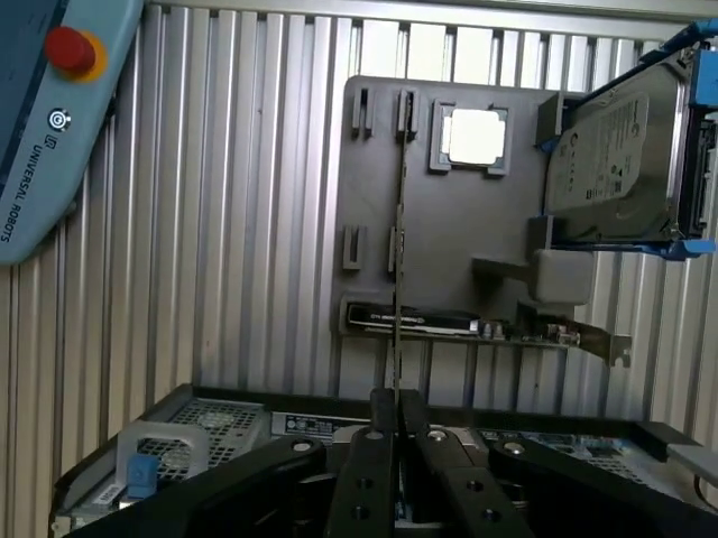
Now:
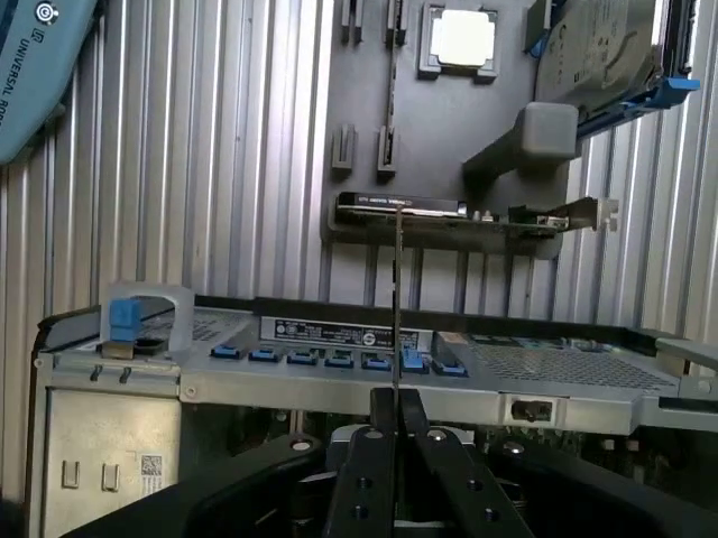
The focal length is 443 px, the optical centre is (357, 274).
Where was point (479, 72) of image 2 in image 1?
[489, 170]
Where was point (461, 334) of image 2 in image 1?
[469, 430]
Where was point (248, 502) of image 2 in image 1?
on the gripper
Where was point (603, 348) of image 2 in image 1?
[612, 446]
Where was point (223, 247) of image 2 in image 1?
[233, 339]
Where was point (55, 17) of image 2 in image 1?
[68, 123]
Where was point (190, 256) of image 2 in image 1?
[200, 348]
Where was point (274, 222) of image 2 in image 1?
[283, 315]
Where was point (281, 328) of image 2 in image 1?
[291, 424]
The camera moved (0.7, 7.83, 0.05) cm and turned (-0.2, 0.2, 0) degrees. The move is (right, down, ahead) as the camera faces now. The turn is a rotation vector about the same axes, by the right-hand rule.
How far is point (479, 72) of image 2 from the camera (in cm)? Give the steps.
Same point in image 1: (489, 170)
Lens distortion: small
Without the rotation = (489, 170) rotated by (0.2, -0.2, 0) degrees = (487, 168)
Shift in y = 168 − 72 = 96 px
Pixels from centre = 168 − 274 = -106 px
Depth = (focal length × move down − pixels from centre × move ahead) ÷ shift = (443 × 7.83 − (-106) × 0.05) ÷ 96 = (3468.69 − (-5.3)) ÷ 96 = 3473.99 ÷ 96 = 36.2 cm
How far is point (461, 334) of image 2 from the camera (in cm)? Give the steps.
Same point in image 1: (469, 430)
Lens distortion: small
Without the rotation = (469, 430) rotated by (0.2, -0.2, 0) degrees = (467, 428)
Shift in y = 428 − 334 = 94 px
Pixels from centre = 428 − 274 = 154 px
Depth = (focal length × move down − pixels from centre × move ahead) ÷ shift = (443 × 7.83 − 154 × 0.05) ÷ 94 = (3468.69 − 7.7) ÷ 94 = 3460.99 ÷ 94 = 36.8 cm
